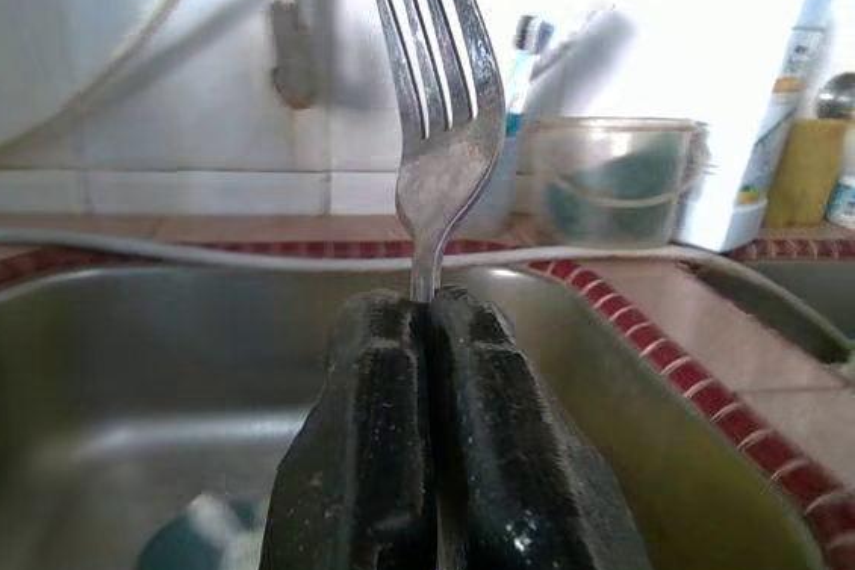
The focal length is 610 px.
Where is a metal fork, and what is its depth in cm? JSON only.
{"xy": [453, 133], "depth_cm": 11.8}
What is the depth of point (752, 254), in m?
0.50
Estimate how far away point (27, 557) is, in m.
0.37
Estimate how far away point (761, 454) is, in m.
0.26
